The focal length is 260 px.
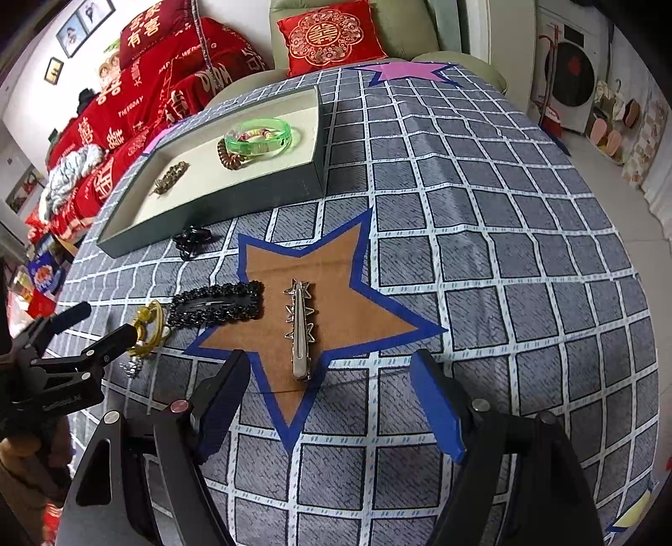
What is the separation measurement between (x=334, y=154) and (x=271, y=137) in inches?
2.88

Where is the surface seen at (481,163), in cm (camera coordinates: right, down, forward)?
(13.8, -11.2, 18.5)

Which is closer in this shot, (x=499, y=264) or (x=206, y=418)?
(x=206, y=418)

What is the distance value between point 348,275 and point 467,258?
0.077 m

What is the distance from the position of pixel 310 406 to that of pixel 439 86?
448 mm

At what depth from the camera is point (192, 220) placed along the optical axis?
20.9cm

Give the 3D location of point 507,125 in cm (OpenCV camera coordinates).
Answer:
(21.8, -19.7, 21.1)

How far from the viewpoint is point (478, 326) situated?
0.409 feet

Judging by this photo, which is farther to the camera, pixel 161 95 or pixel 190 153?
pixel 161 95

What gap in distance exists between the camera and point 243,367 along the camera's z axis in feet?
0.348

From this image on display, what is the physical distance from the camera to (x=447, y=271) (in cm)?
14.5

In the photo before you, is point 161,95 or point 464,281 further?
point 161,95

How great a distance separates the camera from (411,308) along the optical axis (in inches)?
5.55

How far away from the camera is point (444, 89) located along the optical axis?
279 mm

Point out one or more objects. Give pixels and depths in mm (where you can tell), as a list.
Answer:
- silver spiked hair clip (299, 327): 144 mm
- washing machine (566, 84)

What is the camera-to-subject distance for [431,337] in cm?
13.0

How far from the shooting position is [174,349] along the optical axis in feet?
0.535

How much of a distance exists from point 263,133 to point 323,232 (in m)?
0.189
